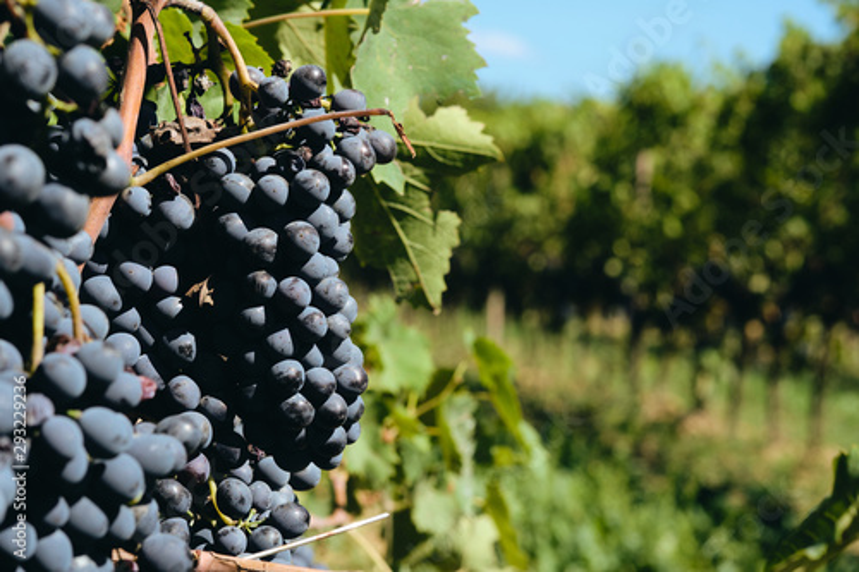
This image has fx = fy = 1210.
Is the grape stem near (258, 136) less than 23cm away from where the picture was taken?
no
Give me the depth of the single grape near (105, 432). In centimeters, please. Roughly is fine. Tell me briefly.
That's 32cm.
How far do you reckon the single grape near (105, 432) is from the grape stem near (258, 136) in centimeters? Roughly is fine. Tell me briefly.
Close to 10cm.
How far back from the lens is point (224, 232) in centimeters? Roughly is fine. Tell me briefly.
39cm, roughly.
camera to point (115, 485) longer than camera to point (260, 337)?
no
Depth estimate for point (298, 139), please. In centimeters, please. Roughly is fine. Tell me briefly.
The camera is 40cm from point (298, 139).
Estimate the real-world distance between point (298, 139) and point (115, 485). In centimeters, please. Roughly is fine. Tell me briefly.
13cm or so.
